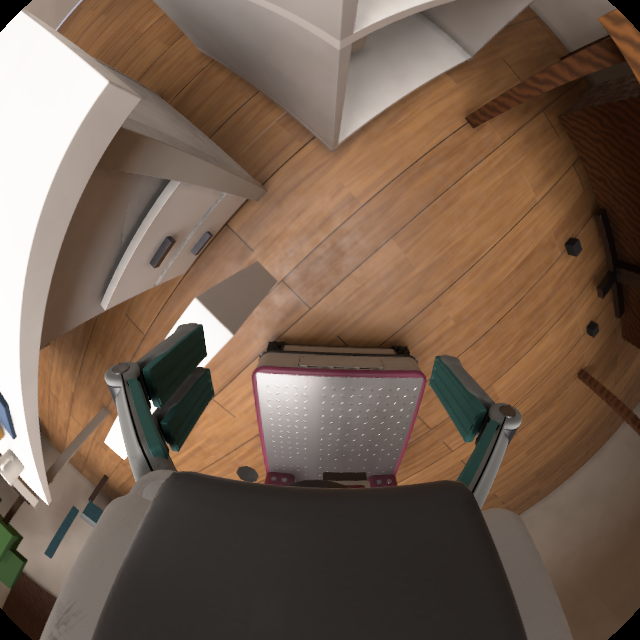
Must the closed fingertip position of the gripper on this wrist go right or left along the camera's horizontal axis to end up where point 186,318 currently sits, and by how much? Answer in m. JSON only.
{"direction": "left", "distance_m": 0.112}

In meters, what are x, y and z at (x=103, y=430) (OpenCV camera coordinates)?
(-1.539, 0.786, 1.270)

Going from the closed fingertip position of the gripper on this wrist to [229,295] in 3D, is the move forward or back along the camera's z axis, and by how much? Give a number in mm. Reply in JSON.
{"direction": "forward", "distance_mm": 108}

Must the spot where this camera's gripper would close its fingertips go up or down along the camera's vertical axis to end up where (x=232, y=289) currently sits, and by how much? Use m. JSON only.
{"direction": "up", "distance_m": 0.056}

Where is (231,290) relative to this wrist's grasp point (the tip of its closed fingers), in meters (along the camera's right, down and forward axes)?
(-0.089, -0.054, 0.118)

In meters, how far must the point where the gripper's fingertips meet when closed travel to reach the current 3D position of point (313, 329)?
0.81

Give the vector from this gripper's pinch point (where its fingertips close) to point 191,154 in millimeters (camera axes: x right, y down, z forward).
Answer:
(-185, -263, 157)

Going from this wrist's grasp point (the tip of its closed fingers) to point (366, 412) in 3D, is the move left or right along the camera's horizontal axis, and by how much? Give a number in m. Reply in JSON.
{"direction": "right", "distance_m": 0.146}

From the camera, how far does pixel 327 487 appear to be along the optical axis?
0.073 ft

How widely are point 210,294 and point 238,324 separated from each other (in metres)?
0.04

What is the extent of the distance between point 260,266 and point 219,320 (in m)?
0.19

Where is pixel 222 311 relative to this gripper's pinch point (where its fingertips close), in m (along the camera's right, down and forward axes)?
(-0.083, -0.032, 0.080)

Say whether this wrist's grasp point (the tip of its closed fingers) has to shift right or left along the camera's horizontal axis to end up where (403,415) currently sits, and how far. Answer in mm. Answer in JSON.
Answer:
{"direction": "right", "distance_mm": 272}

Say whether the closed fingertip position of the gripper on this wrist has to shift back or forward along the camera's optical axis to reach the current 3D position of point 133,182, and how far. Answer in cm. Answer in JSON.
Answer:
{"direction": "forward", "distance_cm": 15.3}

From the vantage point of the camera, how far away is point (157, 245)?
463 millimetres

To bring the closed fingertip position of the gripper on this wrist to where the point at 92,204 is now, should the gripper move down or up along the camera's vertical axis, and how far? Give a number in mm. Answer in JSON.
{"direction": "up", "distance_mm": 185}

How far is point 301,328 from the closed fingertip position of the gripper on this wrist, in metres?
0.81

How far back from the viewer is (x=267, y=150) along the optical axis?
2.344 ft

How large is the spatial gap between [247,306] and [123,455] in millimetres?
328

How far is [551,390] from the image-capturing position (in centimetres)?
103.9
